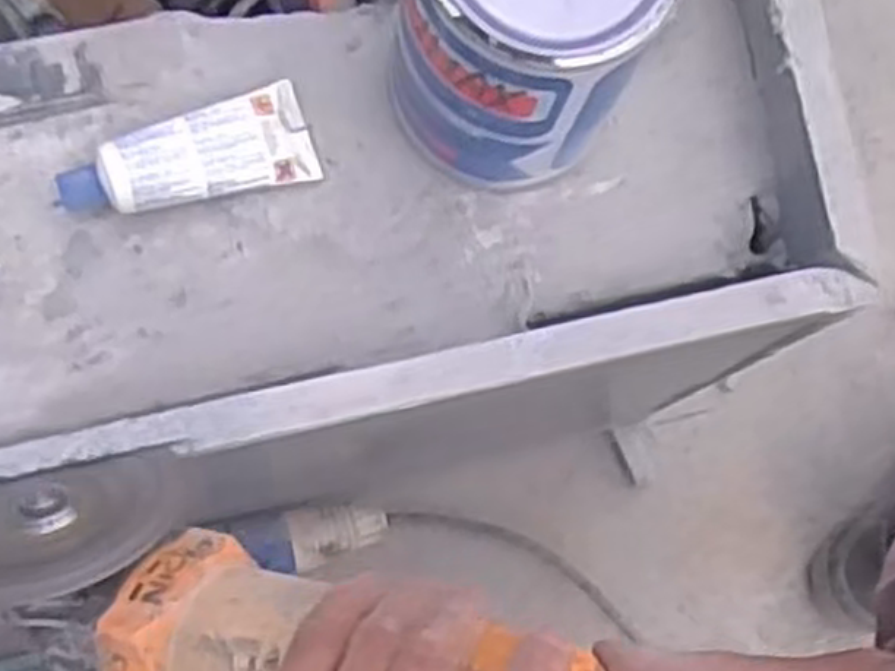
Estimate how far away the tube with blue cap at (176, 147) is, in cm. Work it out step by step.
Endpoints: (55, 181), (310, 130)
Physical size ≈ 11.3 cm
Size in pixels = √((310 − 55)² + (181 − 130)²) = 260 px
Focal length ≈ 1140 px
Depth = focal length × physical size / size in pixels = 1140 × 11.3 / 260 = 49.5 cm
